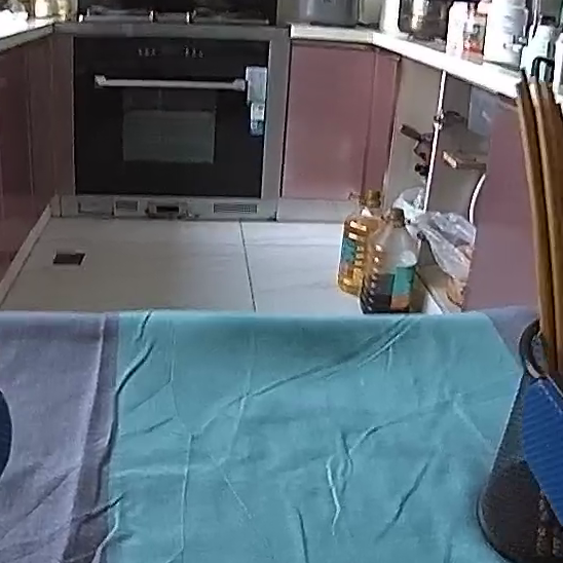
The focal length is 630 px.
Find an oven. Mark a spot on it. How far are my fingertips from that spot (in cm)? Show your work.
Where the fingertips would meet: pixel (262, 369), depth ~ 13.1 cm
Oven: pixel (178, 125), depth ~ 243.1 cm
Ahead = object depth - fingertip depth = 243.1 - 13.1 = 230.0 cm
Right of the fingertips ~ -33.2 cm
Down from the fingertips ~ -33.9 cm
Distance = sqrt(ahead**2 + right**2 + down**2) = sqrt(230.0**2 + (-33.2)**2 + (-33.9)**2) = 234.8 cm
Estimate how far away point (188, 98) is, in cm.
239.8
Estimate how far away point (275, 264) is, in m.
2.223
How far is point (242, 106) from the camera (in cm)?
242.8
